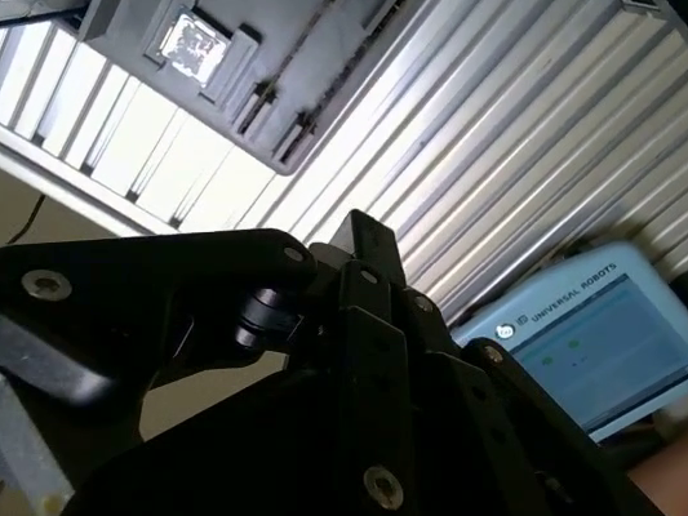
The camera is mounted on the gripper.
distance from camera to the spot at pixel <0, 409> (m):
0.07
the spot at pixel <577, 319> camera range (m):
0.45
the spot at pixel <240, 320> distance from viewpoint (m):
0.10
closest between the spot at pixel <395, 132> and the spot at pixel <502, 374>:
spot at pixel <502, 374>
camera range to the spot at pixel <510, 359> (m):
0.12
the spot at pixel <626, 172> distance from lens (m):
0.41
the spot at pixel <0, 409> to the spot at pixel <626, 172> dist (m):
0.45
